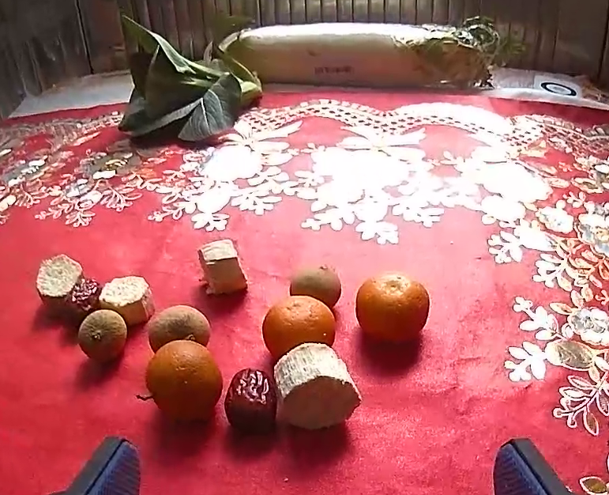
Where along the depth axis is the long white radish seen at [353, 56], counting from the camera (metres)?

0.481 metres

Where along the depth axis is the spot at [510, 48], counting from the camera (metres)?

0.476 metres

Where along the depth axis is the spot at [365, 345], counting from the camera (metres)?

0.225 metres

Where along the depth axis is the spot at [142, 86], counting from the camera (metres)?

0.465 metres

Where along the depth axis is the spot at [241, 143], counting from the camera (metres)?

0.405 metres

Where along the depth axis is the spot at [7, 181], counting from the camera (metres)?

0.415 metres

